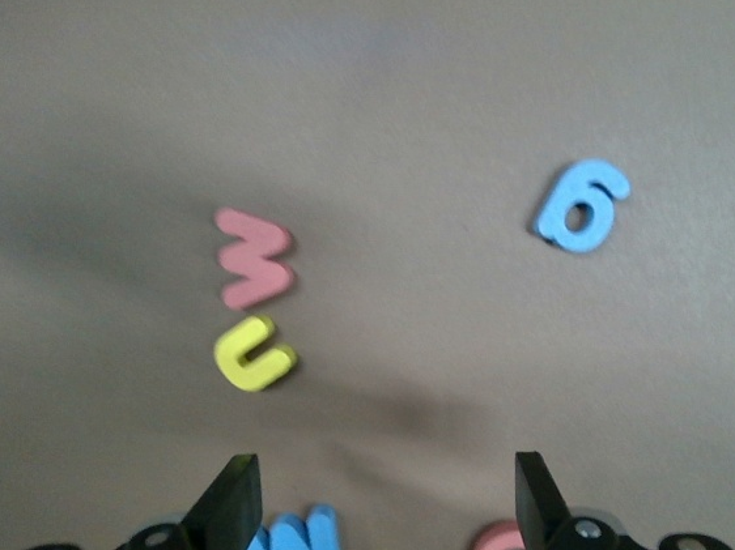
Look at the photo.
> How much further along its pointing direction must the tool tip go to reach the level of the small blue toy letter located at (294, 548)? A rough figure will do.
1 in
> Tell me how the hand must move, in its own frame, to be at the pink zigzag letter located at (263, 237). A rough figure will do.
left by 2 in, up by 3 in and forward by 1 in
> If the end effector should aim straight at the small blue toy letter located at (294, 548), what in-plane move is needed? A rough figure will do.
left by 2 in and down by 2 in
